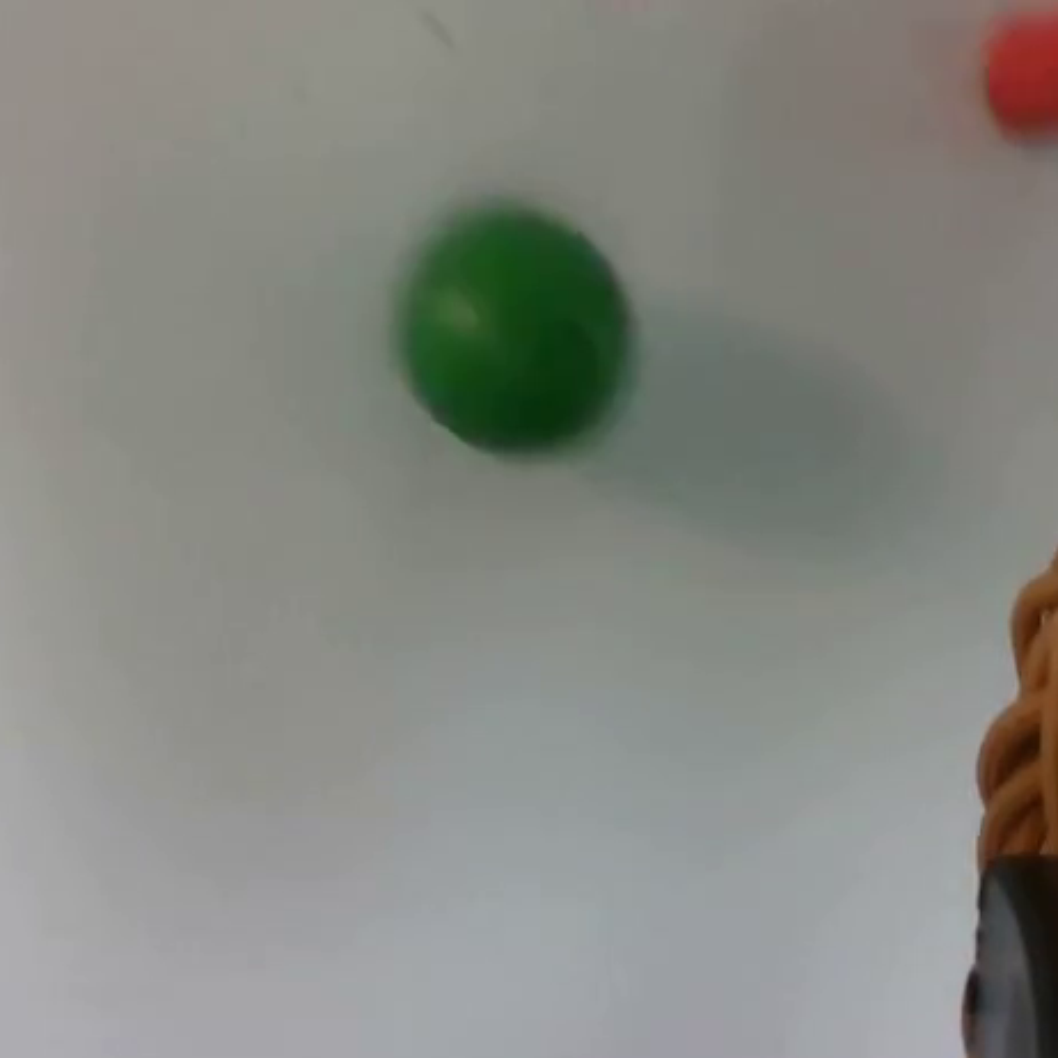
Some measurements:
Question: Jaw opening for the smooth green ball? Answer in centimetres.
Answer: My estimate is 4.4 cm.

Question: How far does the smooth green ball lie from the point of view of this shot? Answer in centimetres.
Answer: Approximately 25.1 cm.

